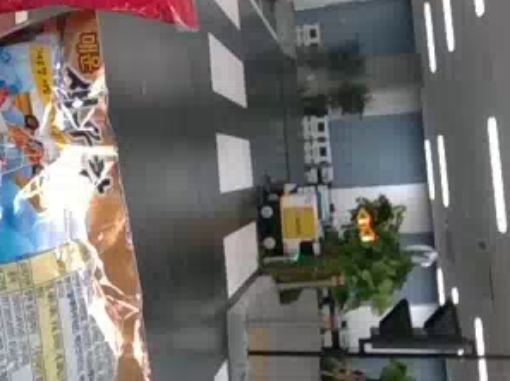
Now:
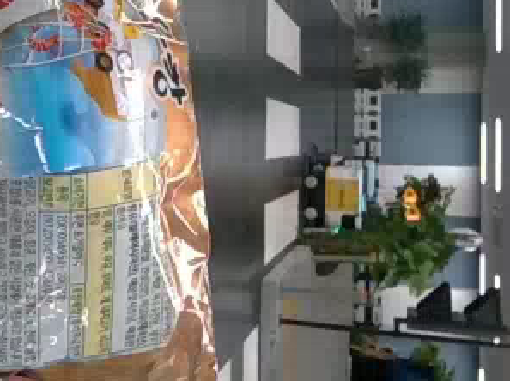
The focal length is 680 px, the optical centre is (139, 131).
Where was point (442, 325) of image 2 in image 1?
[405, 341]
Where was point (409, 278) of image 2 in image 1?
[370, 299]
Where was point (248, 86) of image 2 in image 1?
[197, 123]
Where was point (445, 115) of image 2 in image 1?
[390, 136]
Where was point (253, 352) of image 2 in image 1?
out of view
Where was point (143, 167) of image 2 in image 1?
[71, 246]
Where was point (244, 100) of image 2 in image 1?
[195, 137]
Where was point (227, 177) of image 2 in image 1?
[184, 214]
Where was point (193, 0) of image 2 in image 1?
[137, 45]
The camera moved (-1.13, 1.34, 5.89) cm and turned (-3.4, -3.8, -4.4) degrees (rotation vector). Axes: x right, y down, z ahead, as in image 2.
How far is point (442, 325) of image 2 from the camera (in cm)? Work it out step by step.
Match in image 1: (405, 341)
Lens distortion: small
Without the rotation = (405, 341) rotated by (3.4, 3.8, 4.4) degrees = (437, 324)
Shift in x = 437 − 442 = -5 px, too small to triangulate
Estimated depth ≈ 496.7 cm
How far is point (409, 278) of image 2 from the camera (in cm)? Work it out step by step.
Match in image 1: (370, 299)
Lens distortion: small
Without the rotation = (370, 299) rotated by (3.4, 3.8, 4.4) degrees = (406, 279)
Shift in x = 406 − 409 = -3 px, too small to triangulate
Estimated depth ≈ 666.4 cm
